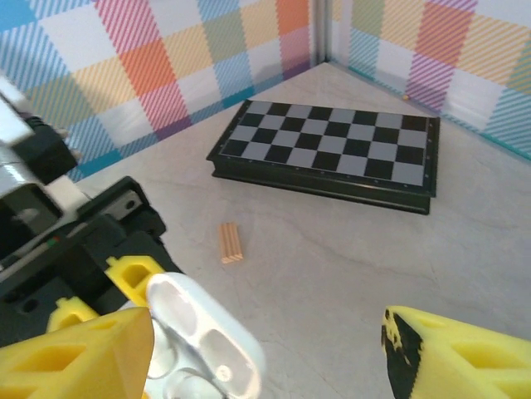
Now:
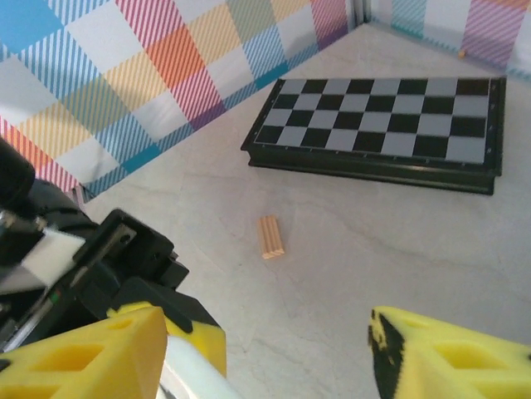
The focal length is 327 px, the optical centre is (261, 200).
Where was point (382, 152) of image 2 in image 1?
[338, 171]
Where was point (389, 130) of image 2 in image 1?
[344, 152]
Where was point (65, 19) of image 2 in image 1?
[39, 13]
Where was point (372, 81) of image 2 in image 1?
[330, 110]
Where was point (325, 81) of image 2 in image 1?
[289, 106]
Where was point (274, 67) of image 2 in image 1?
[241, 90]
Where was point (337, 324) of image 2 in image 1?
[290, 325]
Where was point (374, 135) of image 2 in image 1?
[331, 155]
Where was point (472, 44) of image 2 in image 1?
[414, 90]
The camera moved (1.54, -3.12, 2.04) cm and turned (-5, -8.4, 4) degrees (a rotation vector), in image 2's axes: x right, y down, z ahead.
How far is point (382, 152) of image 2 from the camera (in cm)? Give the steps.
Same point in image 1: (338, 171)
Lens distortion: small
Without the rotation = (338, 171) rotated by (5, 8.4, -4) degrees = (389, 132)
Shift in y = 132 − 152 = -20 px
Pixels from centre = 132 − 200 = -68 px
Depth = (focal length × move down − pixels from centre × move ahead) ÷ shift = (327 × (-3.12) − (-68) × 2.04) ÷ (-20) = (-1020.24 − (-138.72)) ÷ (-20) = -881.52 ÷ (-20) = 44.1 cm
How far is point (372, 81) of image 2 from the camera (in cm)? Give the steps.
Same point in image 1: (330, 110)
Lens distortion: small
Without the rotation = (330, 110) rotated by (5, 8.4, -4) degrees = (377, 67)
Shift in y = 67 − 81 = -14 px
Pixels from centre = 67 − 200 = -133 px
Depth = (focal length × move down − pixels from centre × move ahead) ÷ shift = (327 × (-3.12) − (-133) × 2.04) ÷ (-14) = (-1020.24 − (-271.32)) ÷ (-14) = -748.92 ÷ (-14) = 53.5 cm
